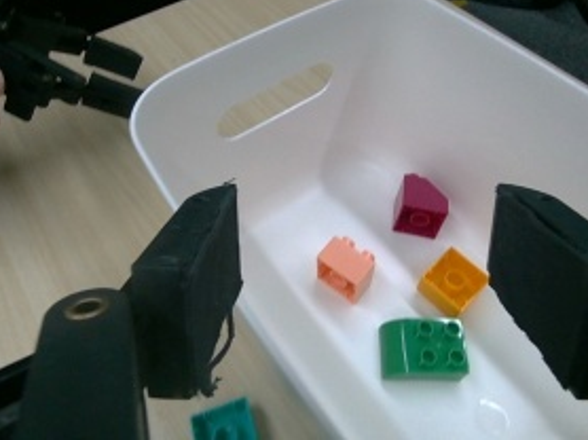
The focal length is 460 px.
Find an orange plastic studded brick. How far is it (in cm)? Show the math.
Location: (455, 278)
Edges: (433, 303), (470, 262)
Size in pixels = sqrt((470 - 433)**2 + (303 - 262)**2) = 55 px
Physical size ~ 3.5 cm
Depth = focal length * physical size / size in pixels = 460 * 3.5 / 55 = 29.3 cm
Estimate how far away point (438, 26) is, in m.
0.26
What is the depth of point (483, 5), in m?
1.65
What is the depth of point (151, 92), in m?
0.21
